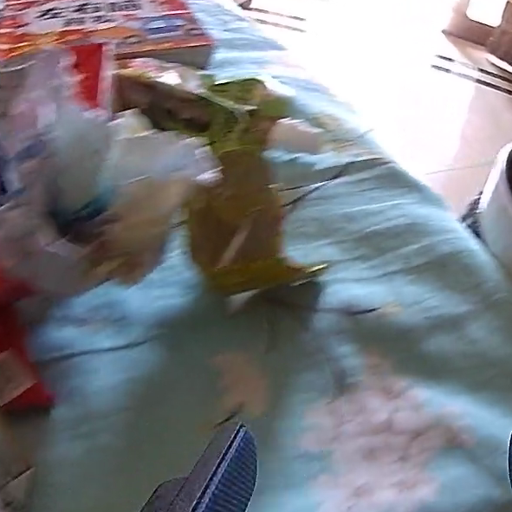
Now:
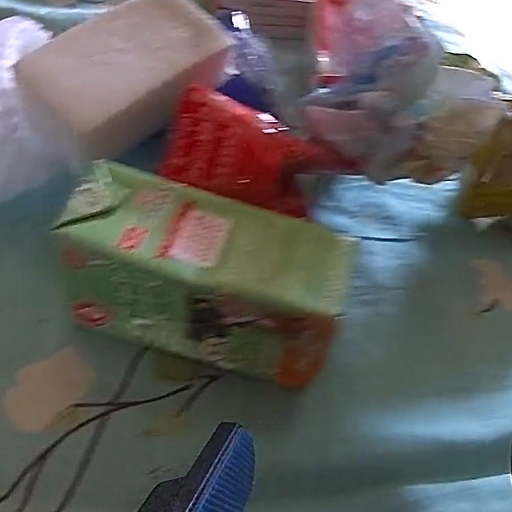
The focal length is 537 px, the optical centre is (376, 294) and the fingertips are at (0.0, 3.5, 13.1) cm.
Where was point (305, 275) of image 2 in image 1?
out of view
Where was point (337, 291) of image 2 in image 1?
out of view
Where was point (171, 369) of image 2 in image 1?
out of view
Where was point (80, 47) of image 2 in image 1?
out of view
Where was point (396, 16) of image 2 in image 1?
[32, 110]
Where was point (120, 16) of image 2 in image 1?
out of view
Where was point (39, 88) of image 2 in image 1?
out of view
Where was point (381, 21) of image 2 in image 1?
[25, 116]
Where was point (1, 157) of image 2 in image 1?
out of view
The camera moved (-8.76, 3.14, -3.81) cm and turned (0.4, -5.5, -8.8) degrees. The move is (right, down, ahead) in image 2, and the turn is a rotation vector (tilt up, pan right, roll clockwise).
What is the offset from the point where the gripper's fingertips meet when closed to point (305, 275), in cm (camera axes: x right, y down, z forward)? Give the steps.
In image 1: out of view, so can't triangulate
Estimated depth ≈ 14.5 cm
Right of the camera = (x - centre x) * depth / focal length = (305 - 376) * 14.5 / 537 = -1.9 cm
Down from the camera = (y - centre y) * depth / focal length = (275 - 294) * 14.5 / 537 = -0.5 cm
From the fingertips = (right, down, depth) - fingertips = (-1.9, -0.5, 14.5) - (0.0, 3.5, 13.1) = (-1.9, -4.0, 1.4) cm
Between the fingers? no
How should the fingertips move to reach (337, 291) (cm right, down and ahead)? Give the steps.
In image 1: out of view, so can't triangulate
Estimated depth ≈ 14.5 cm
Right of the camera = (x - centre x) * depth / focal length = (337 - 376) * 14.5 / 537 = -1.1 cm
Down from the camera = (y - centre y) * depth / focal length = (291 - 294) * 14.5 / 537 = -0.1 cm
From the fingertips = (right, down, depth) - fingertips = (-1.1, -0.1, 14.5) - (0.0, 3.5, 13.1) = (-1.1, -3.6, 1.4) cm
Between the fingers? no
